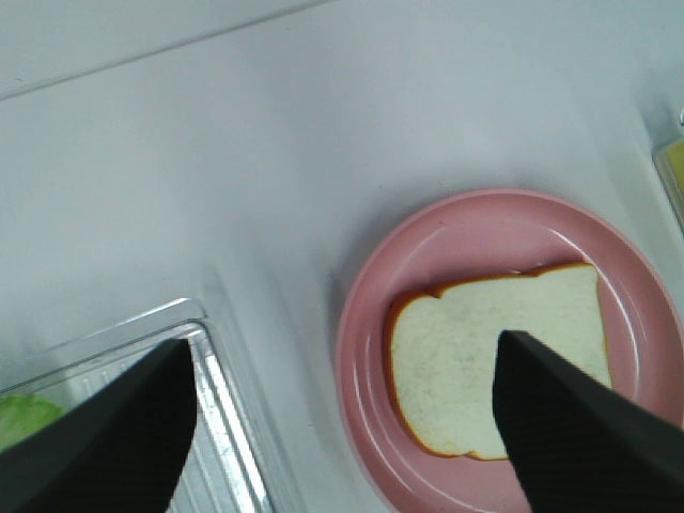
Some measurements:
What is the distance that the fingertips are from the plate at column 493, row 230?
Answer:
Close to 0.233 m.
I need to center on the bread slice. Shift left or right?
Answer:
From what I can see, right.
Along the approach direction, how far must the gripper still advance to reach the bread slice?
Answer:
I'd say 0.161 m.
